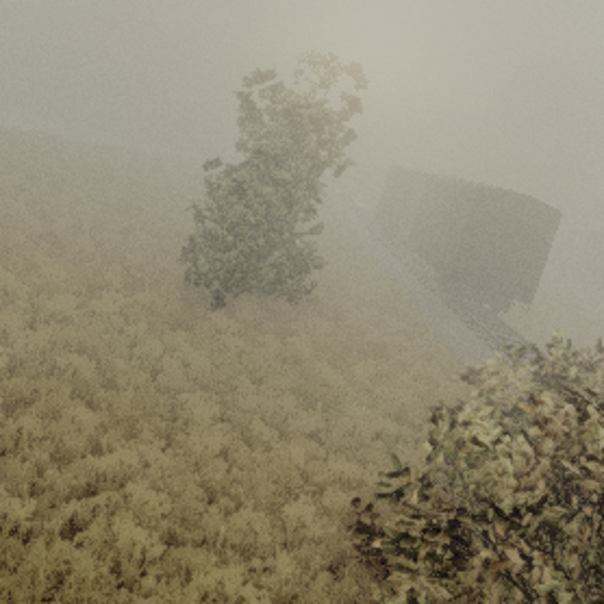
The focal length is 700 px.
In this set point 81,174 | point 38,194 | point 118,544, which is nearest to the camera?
point 118,544

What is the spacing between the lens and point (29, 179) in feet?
92.3

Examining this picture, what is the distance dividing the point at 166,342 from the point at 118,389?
2.87 metres

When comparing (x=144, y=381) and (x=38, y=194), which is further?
(x=38, y=194)

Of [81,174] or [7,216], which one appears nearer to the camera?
[7,216]

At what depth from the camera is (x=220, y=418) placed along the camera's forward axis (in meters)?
12.8

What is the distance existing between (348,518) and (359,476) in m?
1.23

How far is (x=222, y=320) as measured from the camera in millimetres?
16497

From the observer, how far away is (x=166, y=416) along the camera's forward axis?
458 inches

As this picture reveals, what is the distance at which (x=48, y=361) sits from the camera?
11.7 metres

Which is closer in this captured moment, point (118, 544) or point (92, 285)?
point (118, 544)

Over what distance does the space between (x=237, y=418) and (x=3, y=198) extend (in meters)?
14.6

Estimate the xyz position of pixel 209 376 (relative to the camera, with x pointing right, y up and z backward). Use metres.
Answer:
(-1.71, -1.29, -13.16)

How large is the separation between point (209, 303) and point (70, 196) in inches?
486

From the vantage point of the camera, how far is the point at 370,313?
23.3 meters

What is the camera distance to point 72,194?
28.0m

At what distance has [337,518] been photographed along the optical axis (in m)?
9.98

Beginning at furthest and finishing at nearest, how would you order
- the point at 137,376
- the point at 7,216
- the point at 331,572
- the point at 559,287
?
1. the point at 559,287
2. the point at 7,216
3. the point at 137,376
4. the point at 331,572
